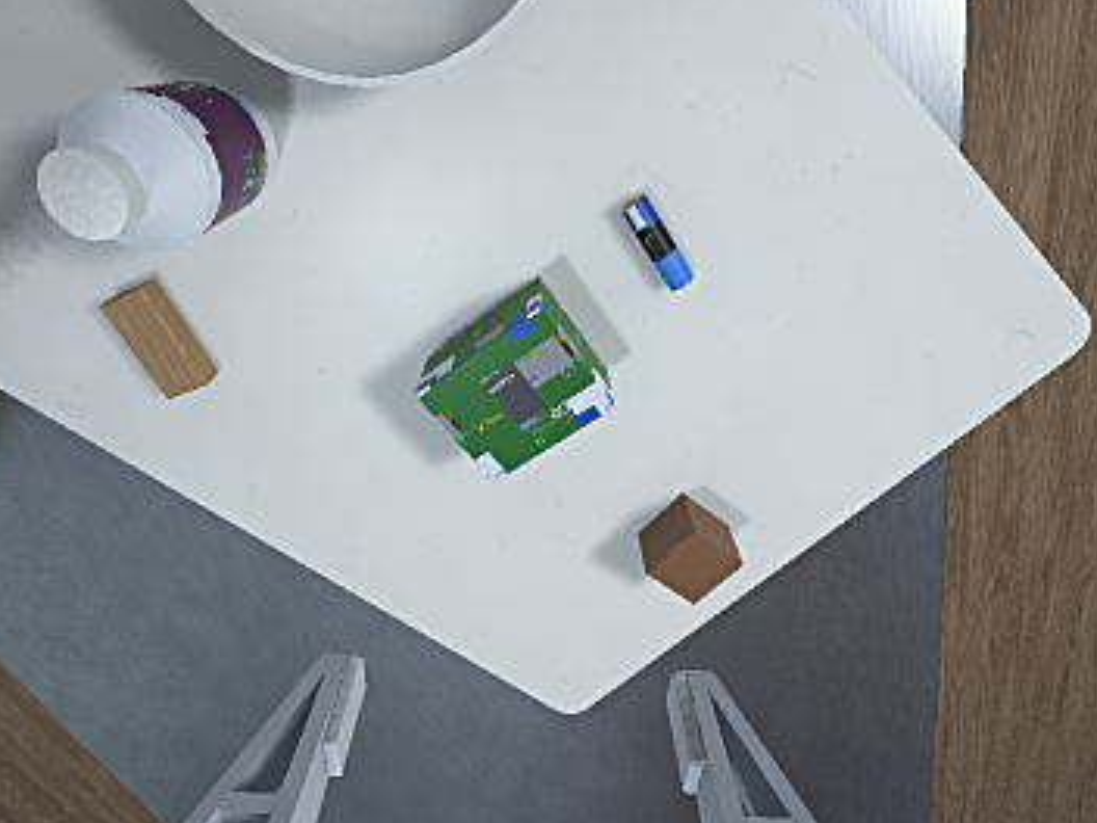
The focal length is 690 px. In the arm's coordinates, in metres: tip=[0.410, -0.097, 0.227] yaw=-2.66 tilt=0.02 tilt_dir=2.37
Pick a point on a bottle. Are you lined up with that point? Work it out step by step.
Bottle: pixel (157, 163)
Where the gripper would land: (531, 216)
Offset right in the picture ≈ -0.137 m
Offset up in the picture ≈ 0.036 m
Picture right, in the arm's axes = (cos(yaw), sin(yaw)) = (cos(-2.66), sin(-2.66)) = (-0.886, -0.463)
Picture up, in the arm's axes = (-sin(yaw), cos(yaw)) = (0.463, -0.886)
Move = offset right × picture right + offset up × picture up = -0.137 × (-0.886, -0.463) + 0.036 × (0.463, -0.886) = (0.138, 0.032) m
New position = tip + move = (0.410, -0.097) + (0.138, 0.032) = (0.548, -0.065) m
Length of the move = √(0.138² + 0.032²) = 0.142 m
Lined up (within 0.02 m)? 0.142 ≥ 0.02, so no
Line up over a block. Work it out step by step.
Block: pixel (690, 550)
Where the gripper would land: (531, 216)
Offset right in the picture ≈ 0.103 m
Offset up in the picture ≈ -0.179 m
Picture right, in the arm's axes = (cos(yaw), sin(yaw)) = (cos(-2.66), sin(-2.66)) = (-0.886, -0.463)
Picture up, in the arm's axes = (-sin(yaw), cos(yaw)) = (0.463, -0.886)
Move = offset right × picture right + offset up × picture up = 0.103 × (-0.886, -0.463) + (-0.179) × (0.463, -0.886) = (-0.174, 0.111) m
New position = tip + move = (0.410, -0.097) + (-0.174, 0.111) = (0.236, 0.014) m
Length of the move = √((-0.174)² + 0.111²) = 0.206 m
Lined up to begin with (within 0.02 m)? 0.206 ≥ 0.02, so no
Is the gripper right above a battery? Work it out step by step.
Battery: pixel (656, 241)
Where the gripper would land: (531, 216)
Offset right in the picture ≈ 0.063 m
Offset up in the picture ≈ -0.007 m
Picture right, in the arm's axes = (cos(yaw), sin(yaw)) = (cos(-2.66), sin(-2.66)) = (-0.886, -0.463)
Picture up, in the arm's axes = (-sin(yaw), cos(yaw)) = (0.463, -0.886)
Move = offset right × picture right + offset up × picture up = 0.063 × (-0.886, -0.463) + (-0.007) × (0.463, -0.886) = (-0.059, -0.023) m
New position = tip + move = (0.410, -0.097) + (-0.059, -0.023) = (0.351, -0.120) m
Length of the move = √((-0.059)² + (-0.023)²) = 0.063 m
Lined up (within 0.02 m)? 0.063 ≥ 0.02, so no
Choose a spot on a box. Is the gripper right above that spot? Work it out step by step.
Box: pixel (515, 381)
Where the gripper would land: (531, 216)
Offset right in the picture ≈ -0.005 m
Offset up in the picture ≈ -0.070 m
Picture right, in the arm's axes = (cos(yaw), sin(yaw)) = (cos(-2.66), sin(-2.66)) = (-0.886, -0.463)
Picture up, in the arm's axes = (-sin(yaw), cos(yaw)) = (0.463, -0.886)
Move = offset right × picture right + offset up × picture up = -0.005 × (-0.886, -0.463) + (-0.070) × (0.463, -0.886) = (-0.028, 0.064) m
New position = tip + move = (0.410, -0.097) + (-0.028, 0.064) = (0.382, -0.033) m
Length of the move = √((-0.028)² + 0.064²) = 0.070 m
Lined up (within 0.02 m)? 0.070 ≥ 0.02, so no
